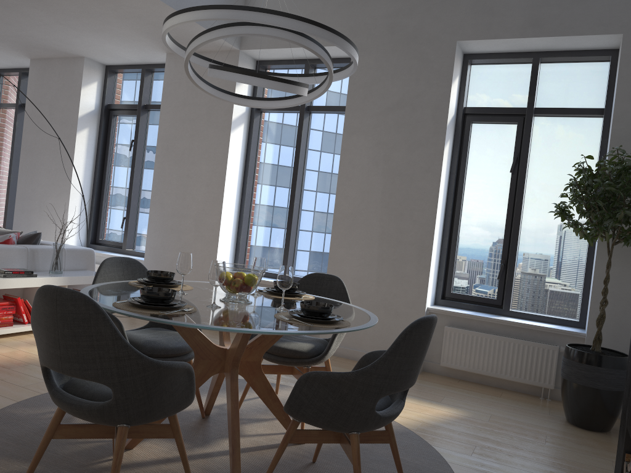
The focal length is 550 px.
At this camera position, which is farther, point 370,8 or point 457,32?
point 370,8

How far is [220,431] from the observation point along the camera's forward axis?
3059 mm

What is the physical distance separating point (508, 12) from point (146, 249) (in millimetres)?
4461

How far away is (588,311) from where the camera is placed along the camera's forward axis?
4531mm

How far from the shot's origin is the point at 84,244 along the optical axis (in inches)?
281

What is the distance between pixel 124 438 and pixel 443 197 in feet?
12.4

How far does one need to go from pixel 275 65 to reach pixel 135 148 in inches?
84.0

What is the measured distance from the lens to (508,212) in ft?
16.5

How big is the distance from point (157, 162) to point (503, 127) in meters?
3.76

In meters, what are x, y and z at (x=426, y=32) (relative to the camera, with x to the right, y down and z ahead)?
(1.02, -1.86, 4.99)

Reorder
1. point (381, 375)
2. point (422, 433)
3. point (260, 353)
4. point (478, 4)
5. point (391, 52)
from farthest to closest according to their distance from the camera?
point (391, 52)
point (478, 4)
point (422, 433)
point (260, 353)
point (381, 375)

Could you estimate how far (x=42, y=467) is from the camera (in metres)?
2.43

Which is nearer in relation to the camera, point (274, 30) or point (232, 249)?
point (274, 30)

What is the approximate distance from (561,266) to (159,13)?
431cm

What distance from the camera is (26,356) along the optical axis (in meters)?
4.10

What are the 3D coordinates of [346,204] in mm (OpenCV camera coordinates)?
(300, -306, 5264)

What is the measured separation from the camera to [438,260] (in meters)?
5.17

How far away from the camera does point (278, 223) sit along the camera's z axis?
6101 millimetres

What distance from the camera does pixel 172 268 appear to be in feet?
20.1

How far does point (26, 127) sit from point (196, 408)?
18.2 ft

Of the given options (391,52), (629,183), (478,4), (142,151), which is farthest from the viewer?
(142,151)

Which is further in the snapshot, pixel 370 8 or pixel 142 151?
pixel 142 151

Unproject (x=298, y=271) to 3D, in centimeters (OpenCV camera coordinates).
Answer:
(-19, 39, 598)
